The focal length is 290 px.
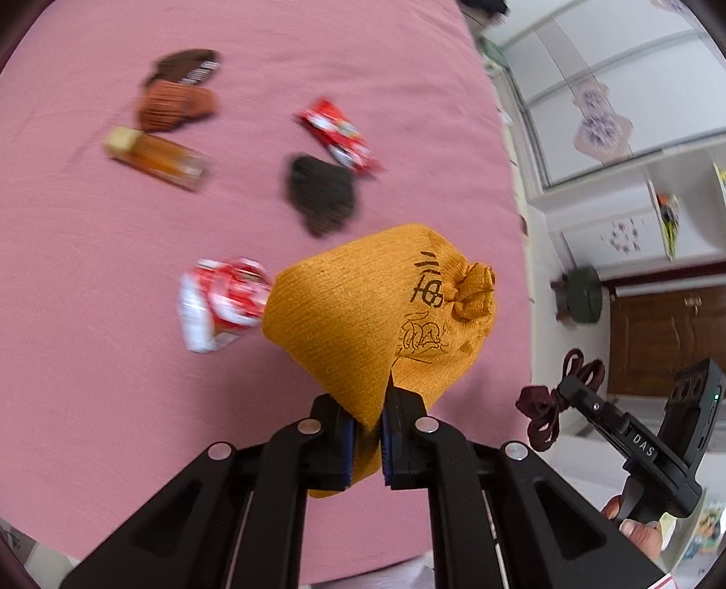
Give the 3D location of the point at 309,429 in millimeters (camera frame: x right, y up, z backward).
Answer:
(-16, -39, -77)

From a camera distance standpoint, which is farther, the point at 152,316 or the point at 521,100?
the point at 521,100

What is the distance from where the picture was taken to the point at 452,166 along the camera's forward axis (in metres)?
0.363

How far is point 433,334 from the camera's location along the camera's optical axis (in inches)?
4.93

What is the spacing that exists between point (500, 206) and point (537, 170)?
1.252m

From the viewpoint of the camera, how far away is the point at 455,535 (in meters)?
0.040

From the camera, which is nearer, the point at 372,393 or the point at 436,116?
the point at 372,393

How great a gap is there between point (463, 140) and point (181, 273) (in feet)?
1.372

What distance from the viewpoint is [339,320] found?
8.6 cm

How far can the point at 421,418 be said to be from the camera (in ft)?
0.270

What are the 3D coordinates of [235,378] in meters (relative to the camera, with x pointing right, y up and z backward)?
(-0.108, -0.071, -0.222)

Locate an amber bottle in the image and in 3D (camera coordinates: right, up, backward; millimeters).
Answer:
(157, 159), at (-188, 124, -194)

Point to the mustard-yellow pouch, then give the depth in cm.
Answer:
(380, 310), 9.1 cm

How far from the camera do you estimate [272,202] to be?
252 millimetres

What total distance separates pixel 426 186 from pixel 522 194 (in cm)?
134.5

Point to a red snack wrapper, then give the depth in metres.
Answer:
(340, 136), 0.265 metres

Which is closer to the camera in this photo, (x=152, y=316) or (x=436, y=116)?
(x=152, y=316)

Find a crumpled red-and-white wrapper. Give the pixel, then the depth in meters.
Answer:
(220,310), 0.200 meters

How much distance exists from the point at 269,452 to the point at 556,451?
6.499ft

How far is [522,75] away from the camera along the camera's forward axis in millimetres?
1246

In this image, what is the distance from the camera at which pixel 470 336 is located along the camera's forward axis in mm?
142

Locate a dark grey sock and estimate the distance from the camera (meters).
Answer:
[322, 195], 0.229 meters
